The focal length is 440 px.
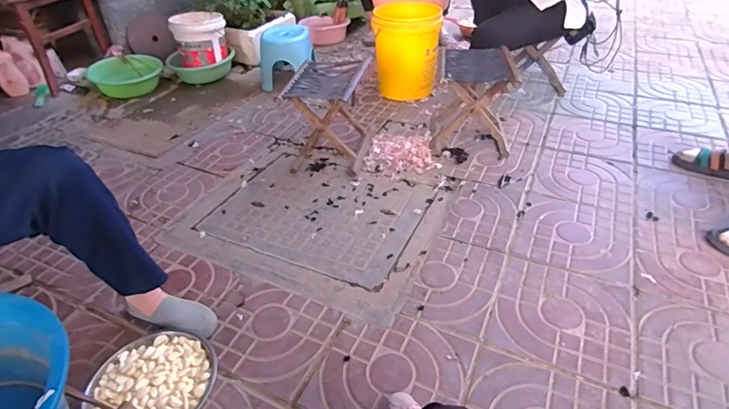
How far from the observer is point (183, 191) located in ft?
4.841

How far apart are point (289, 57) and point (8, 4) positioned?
1.123 meters

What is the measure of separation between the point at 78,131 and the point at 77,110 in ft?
0.662

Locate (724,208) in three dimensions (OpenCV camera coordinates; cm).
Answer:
(110.5, 1.2, 133.4)

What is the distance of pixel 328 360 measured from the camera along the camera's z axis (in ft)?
3.172

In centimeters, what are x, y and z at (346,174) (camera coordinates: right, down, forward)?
(-6.3, -10.8, 155.2)

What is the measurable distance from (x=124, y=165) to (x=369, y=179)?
91.7 cm

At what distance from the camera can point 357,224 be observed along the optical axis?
135.0cm

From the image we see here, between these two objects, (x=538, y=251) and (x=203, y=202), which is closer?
(x=538, y=251)

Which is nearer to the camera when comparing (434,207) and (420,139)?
(434,207)

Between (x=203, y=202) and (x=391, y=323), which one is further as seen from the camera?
(x=203, y=202)

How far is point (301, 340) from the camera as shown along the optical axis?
1.009 metres

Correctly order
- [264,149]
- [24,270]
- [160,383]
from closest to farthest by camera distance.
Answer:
1. [160,383]
2. [24,270]
3. [264,149]

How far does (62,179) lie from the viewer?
76.7 cm

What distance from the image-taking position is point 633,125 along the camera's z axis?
175.5cm

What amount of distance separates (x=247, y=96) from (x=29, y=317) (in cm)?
164.6

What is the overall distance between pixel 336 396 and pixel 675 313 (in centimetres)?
82.1

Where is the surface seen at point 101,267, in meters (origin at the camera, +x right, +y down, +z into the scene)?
(-0.536, 0.128, 0.887)

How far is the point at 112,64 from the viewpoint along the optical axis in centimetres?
211.6

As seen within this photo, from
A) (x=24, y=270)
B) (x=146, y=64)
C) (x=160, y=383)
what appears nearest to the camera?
(x=160, y=383)

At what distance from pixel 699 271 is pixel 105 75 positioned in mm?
2430

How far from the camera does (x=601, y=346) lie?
97.7cm

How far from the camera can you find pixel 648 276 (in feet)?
3.712
